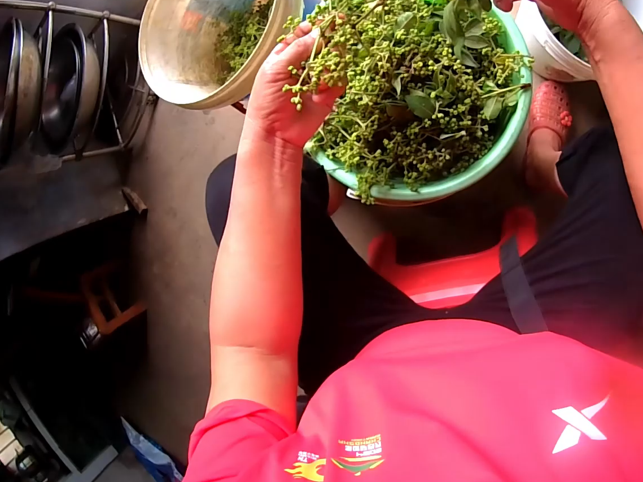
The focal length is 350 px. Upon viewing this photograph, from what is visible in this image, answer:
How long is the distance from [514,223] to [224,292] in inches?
23.22

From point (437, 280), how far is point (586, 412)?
0.39 metres

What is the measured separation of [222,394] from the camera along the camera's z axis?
0.28m

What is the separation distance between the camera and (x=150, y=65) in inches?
20.31

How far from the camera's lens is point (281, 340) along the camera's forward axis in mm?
322

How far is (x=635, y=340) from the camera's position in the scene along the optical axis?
0.852 ft

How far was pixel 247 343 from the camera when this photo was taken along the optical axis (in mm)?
316

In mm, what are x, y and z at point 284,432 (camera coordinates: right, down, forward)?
(-36, 153, 247)

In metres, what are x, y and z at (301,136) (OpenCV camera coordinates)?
(-0.021, -0.098, 0.317)

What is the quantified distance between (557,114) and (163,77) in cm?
76.5

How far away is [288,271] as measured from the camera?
323 mm

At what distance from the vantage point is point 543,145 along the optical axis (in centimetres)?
53.9

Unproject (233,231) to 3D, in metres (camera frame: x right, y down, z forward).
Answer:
(-0.084, -0.008, 0.321)

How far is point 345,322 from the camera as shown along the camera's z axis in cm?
47.5

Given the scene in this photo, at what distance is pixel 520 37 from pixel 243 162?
0.38m

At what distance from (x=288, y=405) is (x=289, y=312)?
9.0 centimetres

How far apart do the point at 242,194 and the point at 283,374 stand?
0.17 m

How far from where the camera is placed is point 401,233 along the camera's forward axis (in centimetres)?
81.0
